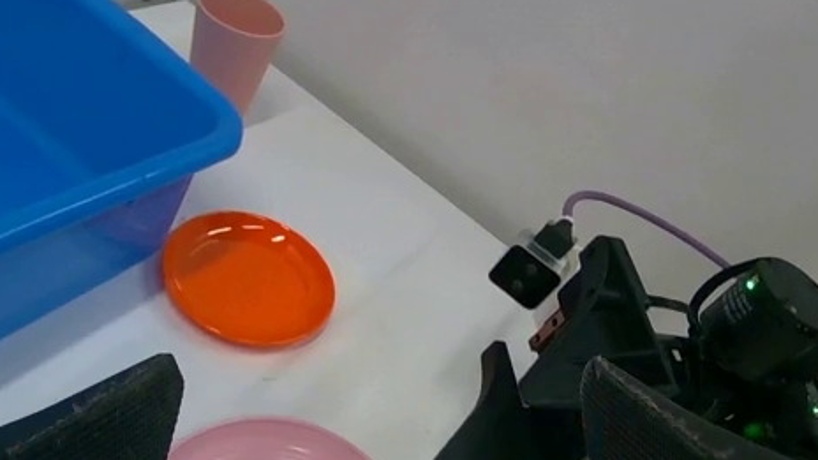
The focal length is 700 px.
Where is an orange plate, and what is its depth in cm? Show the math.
Position in the image: (249, 281)
Opposite edges: (166, 244), (328, 313)
Size in pixels = sqrt((328 - 166)^2 + (313 - 244)^2) = 176 px
Physical size ≈ 14.8 cm
Distance from the camera = focal length * physical size / size in pixels = 700 * 14.8 / 176 = 58.9 cm
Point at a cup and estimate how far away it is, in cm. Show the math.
Position in the image: (230, 29)
Opposite edges: (194, 29), (268, 64)
Size in pixels = sqrt((268 - 194)^2 + (64 - 29)^2) = 82 px
Physical size ≈ 7.4 cm
Distance from the camera = focal length * physical size / size in pixels = 700 * 7.4 / 82 = 63.2 cm
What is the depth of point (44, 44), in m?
0.574
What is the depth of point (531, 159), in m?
0.782
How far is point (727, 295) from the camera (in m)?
0.402
